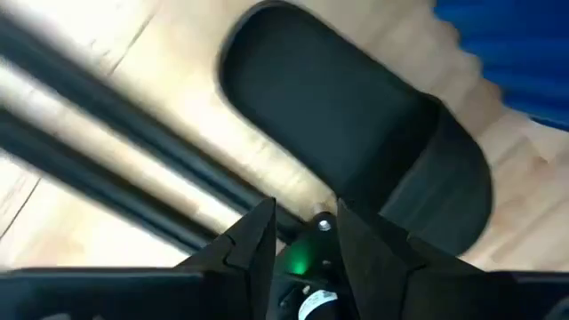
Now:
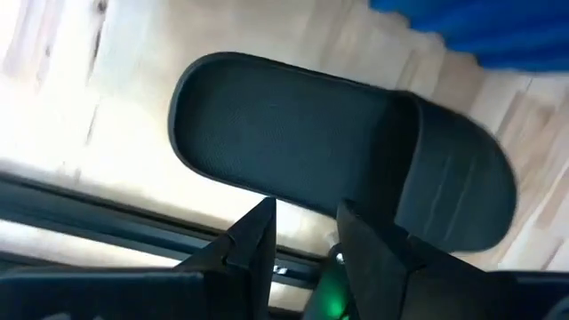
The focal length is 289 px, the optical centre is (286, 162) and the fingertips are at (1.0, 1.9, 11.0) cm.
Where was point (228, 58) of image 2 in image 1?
[293, 9]
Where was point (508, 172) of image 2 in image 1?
[490, 200]
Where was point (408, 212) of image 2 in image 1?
[395, 208]
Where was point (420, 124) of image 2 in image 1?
[436, 131]
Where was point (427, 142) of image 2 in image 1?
[435, 150]
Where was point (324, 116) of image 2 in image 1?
[356, 93]
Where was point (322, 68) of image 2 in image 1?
[371, 50]
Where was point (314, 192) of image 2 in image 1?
[322, 158]
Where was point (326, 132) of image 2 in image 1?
[353, 109]
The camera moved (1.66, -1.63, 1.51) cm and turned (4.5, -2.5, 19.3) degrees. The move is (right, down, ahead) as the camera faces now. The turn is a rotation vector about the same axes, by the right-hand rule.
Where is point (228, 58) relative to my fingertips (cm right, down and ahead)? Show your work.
In image 1: (293, 9)
Lens distortion: small
Corrected for the turn = (293, 9) rotated by (-4.5, 2.5, -19.3) degrees = (260, 41)
Shift in x = 260 − 228 = 32 px
Pixels from centre = 260 − 286 = -26 px
Depth = (focal length × move right − pixels from centre × move ahead) ÷ shift = (289 × 1.66 − (-26) × 1.51) ÷ 32 = (479.74 − (-39.26)) ÷ 32 = 519 ÷ 32 = 16.2 cm
Right of the camera = (x − centre x) × depth ÷ focal length = (228 − 286) × 16.2 ÷ 289 = -3.3 cm
Down from the camera = (y − centre y) × depth ÷ focal length = (58 − 162) × 16.2 ÷ 289 = -5.8 cm
From the fingertips = (right, down, depth) − fingertips = (-3.3, -5.8, 16.2) − (1.0, 1.9, 11.0) = (-4.3, -7.7, 5.2) cm
Between the fingers? no
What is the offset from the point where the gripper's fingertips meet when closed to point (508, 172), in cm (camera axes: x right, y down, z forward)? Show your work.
In image 1: (490, 200)
Lens distortion: small
Corrected for the turn = (490, 200) rotated by (-4.5, 2.5, -19.3) degrees = (515, 150)
Shift in y = 150 − 172 = -22 px
Pixels from centre = 150 − 162 = -12 px
Depth = (focal length × move down − pixels from centre × move ahead) ÷ shift = (289 × (-1.63) − (-12) × 1.51) ÷ (-22) = (-471.07 − (-18.12)) ÷ (-22) = -452.95 ÷ (-22) = 20.6 cm
Right of the camera ≈ 16.1 cm
Down from the camera ≈ 0.7 cm
From the fingertips = (right, down, depth) − fingertips = (16.1, 0.7, 20.6) − (1.0, 1.9, 11.0) = (15.1, -1.2, 9.6) cm
Between the fingers? no
